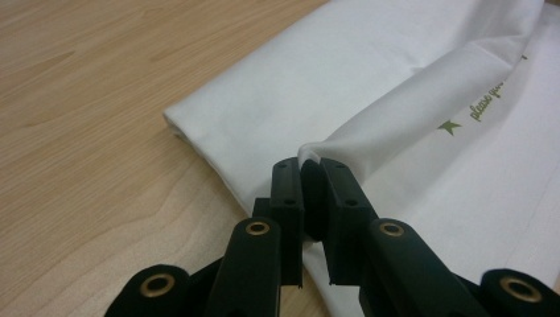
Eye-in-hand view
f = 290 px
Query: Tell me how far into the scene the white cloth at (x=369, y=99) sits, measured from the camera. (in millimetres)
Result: Approximately 190 millimetres.
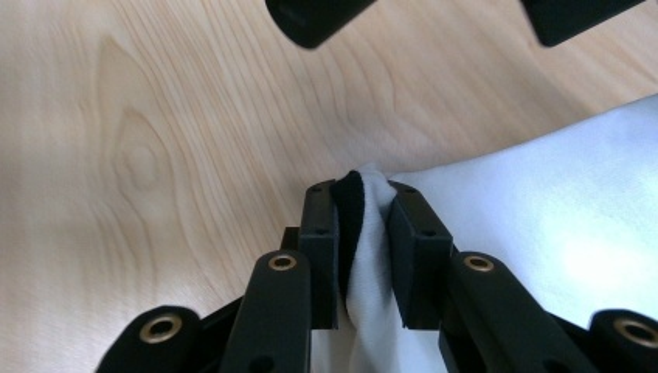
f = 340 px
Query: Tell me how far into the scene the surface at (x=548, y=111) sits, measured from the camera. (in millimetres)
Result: Approximately 179 millimetres.
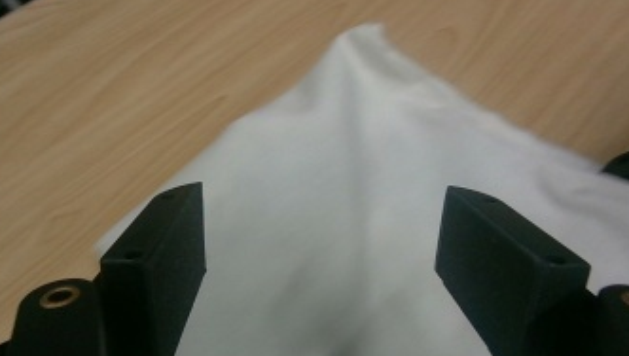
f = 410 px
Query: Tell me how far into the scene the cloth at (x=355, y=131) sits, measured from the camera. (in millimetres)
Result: Approximately 194 millimetres.
